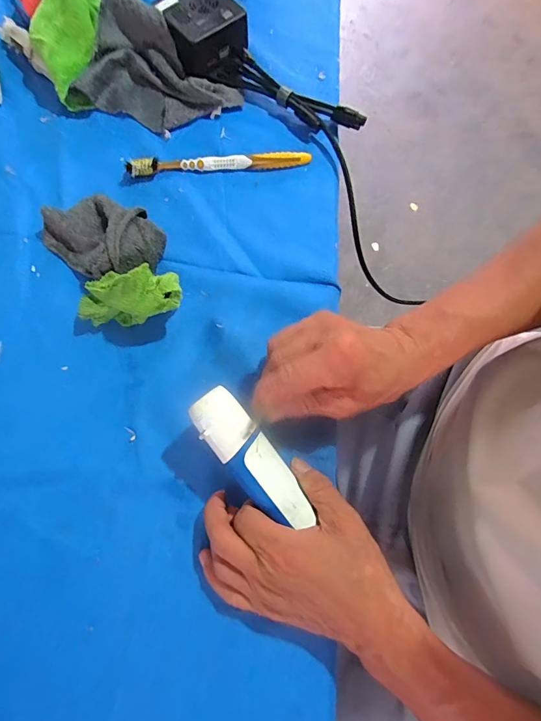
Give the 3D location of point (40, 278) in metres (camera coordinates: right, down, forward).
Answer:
(-0.221, -0.077, 0.368)

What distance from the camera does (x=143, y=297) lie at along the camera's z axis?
0.320 m

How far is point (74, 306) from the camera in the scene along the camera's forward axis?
36.3 cm

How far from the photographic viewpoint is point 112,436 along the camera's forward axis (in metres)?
0.322

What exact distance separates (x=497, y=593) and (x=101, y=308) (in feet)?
1.257

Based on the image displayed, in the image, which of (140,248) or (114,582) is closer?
(114,582)

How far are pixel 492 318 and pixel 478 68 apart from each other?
1.407 m

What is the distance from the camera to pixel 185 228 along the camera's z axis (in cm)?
39.1

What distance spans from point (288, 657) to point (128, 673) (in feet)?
0.389

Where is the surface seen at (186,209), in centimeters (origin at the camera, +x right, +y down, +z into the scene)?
(-8.5, -14.8, 40.0)

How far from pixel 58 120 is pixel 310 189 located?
0.279 metres

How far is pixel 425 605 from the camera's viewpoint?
0.359 m

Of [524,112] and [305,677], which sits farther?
[524,112]

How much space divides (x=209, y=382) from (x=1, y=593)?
0.228 metres

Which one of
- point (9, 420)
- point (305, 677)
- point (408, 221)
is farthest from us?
point (408, 221)

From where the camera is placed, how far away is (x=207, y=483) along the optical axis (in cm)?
31.4

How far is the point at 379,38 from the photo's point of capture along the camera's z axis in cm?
134.9

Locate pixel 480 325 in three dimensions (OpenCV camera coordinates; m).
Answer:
(0.160, -0.025, 0.320)

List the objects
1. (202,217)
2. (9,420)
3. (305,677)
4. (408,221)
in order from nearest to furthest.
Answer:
(305,677)
(9,420)
(202,217)
(408,221)

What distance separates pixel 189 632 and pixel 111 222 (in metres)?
0.349

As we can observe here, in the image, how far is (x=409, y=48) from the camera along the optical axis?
4.332 feet

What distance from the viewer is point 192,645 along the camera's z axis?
0.279 m

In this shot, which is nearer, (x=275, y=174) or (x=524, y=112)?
(x=275, y=174)
